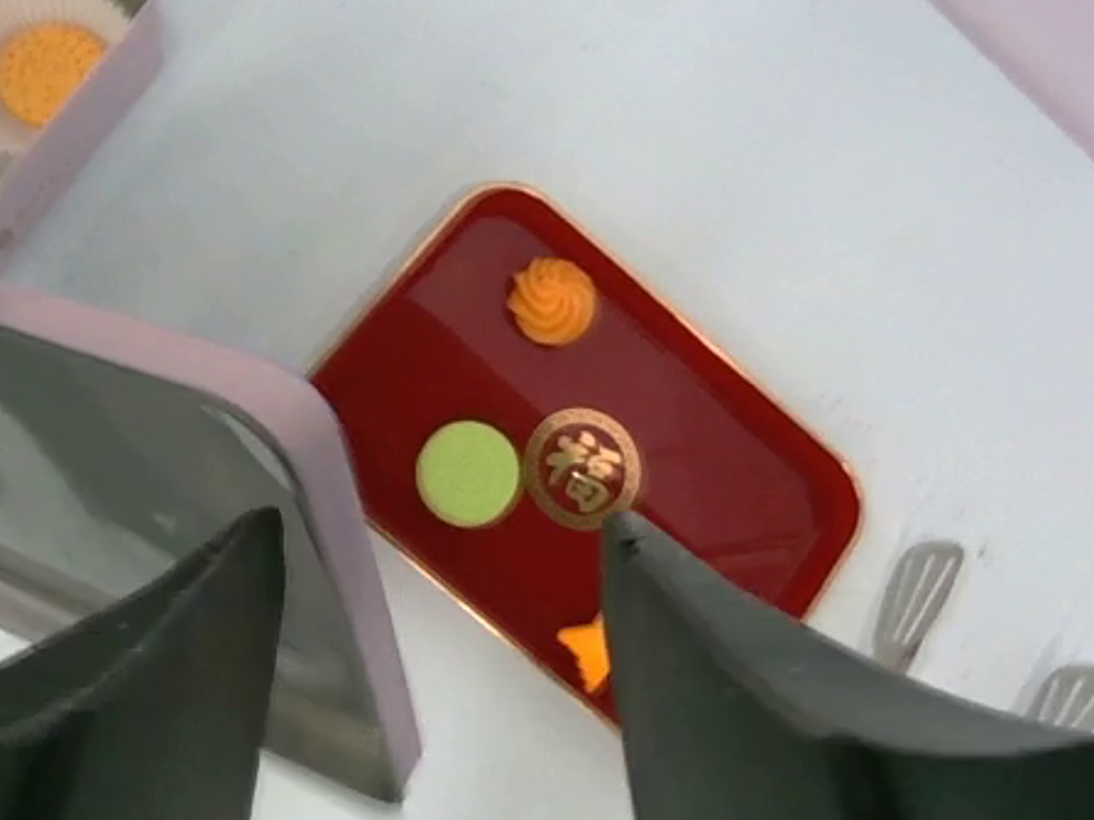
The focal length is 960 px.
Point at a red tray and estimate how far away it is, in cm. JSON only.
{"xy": [720, 468], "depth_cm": 45.0}
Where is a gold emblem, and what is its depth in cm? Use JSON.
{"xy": [578, 461], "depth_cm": 43.4}
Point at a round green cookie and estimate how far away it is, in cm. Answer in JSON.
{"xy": [471, 468], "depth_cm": 41.4}
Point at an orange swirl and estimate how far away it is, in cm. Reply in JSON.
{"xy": [551, 304], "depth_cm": 43.2}
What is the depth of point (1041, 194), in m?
0.52
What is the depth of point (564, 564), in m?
0.42
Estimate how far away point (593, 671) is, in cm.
40.9
